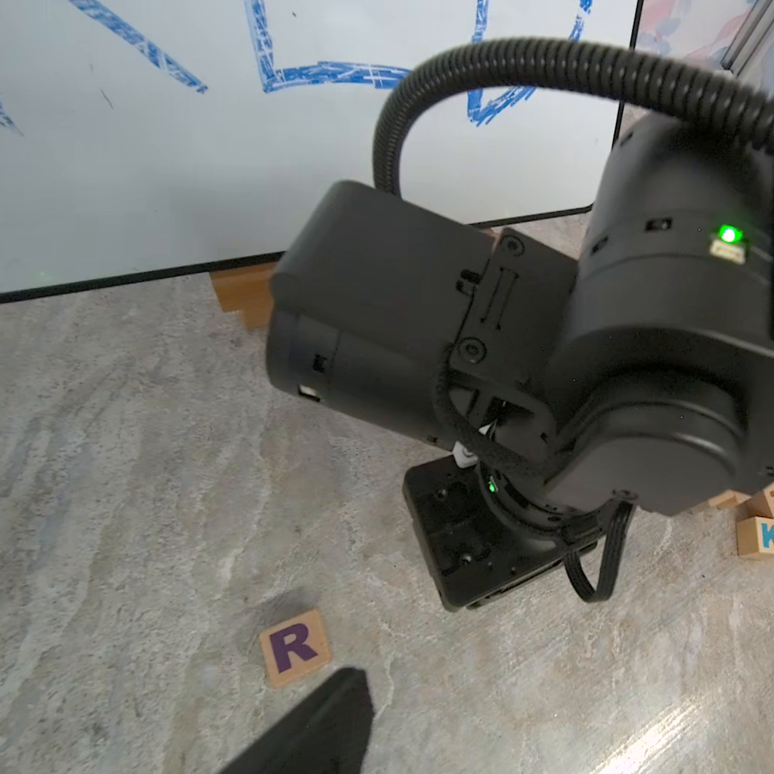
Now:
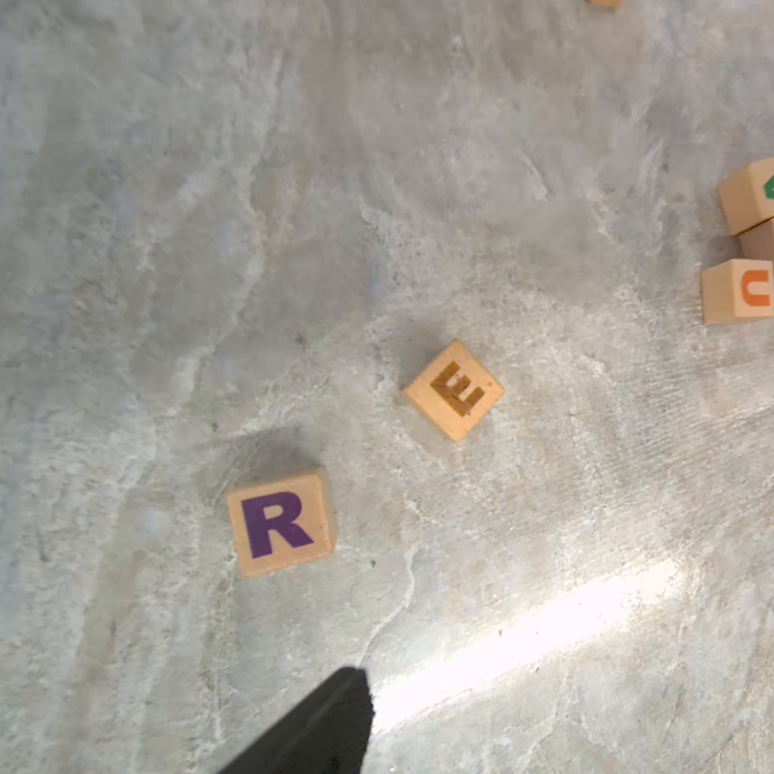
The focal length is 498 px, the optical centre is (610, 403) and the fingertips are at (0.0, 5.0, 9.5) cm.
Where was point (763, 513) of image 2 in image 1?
[660, 576]
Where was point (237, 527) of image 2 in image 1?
[267, 655]
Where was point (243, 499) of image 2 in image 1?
[270, 634]
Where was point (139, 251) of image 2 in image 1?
[195, 499]
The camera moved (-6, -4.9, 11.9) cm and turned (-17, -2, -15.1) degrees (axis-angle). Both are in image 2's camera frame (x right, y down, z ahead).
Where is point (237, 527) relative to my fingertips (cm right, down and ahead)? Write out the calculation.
Same point in image 1: (267, 655)
Lens distortion: small, but non-square pixels can throw off triangulation
Estimated depth: about 17.4 cm
Right of the camera: about -13.1 cm
Down from the camera: about 4.0 cm
From the fingertips = (right, down, depth) - fingertips = (-13.1, 4.0, 17.4) - (0.0, 5.0, 9.5) = (-13.1, -1.0, 7.9) cm
If I closed now, would that point be between the fingertips? no
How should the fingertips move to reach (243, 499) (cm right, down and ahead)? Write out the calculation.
Same point in image 1: (270, 634)
Lens distortion: small, but non-square pixels can throw off triangulation
Estimated depth: about 17.5 cm
Right of the camera: about -12.9 cm
Down from the camera: about 3.2 cm
From the fingertips = (right, down, depth) - fingertips = (-12.9, 3.2, 17.5) - (0.0, 5.0, 9.5) = (-12.9, -1.8, 8.0) cm
If I closed now, would that point be between the fingertips? no
